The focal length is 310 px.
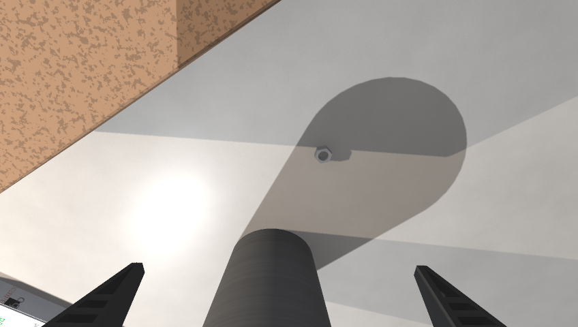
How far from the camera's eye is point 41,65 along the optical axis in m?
0.10

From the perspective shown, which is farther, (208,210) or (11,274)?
(11,274)

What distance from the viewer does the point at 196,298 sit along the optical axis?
262 mm

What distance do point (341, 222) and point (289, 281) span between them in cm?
6.4

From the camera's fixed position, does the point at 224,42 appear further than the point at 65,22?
Yes

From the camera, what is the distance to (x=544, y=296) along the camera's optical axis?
262mm

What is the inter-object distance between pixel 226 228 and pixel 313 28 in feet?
0.49

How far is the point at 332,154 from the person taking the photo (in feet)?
0.65

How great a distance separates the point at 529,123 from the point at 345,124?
113 millimetres

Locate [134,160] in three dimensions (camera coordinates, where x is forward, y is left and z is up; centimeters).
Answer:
(19.9, 10.0, 0.2)

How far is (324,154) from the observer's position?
0.649ft

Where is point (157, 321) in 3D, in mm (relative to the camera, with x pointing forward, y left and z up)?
(277, 119, -143)

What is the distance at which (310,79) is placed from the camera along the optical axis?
175 millimetres

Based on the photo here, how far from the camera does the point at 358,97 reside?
0.18 metres

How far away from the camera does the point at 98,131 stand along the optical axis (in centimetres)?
19.0

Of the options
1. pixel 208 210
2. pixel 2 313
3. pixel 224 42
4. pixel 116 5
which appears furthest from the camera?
pixel 2 313

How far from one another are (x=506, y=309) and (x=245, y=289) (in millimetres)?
245

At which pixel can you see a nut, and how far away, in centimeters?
(325, 158), 19.6 centimeters
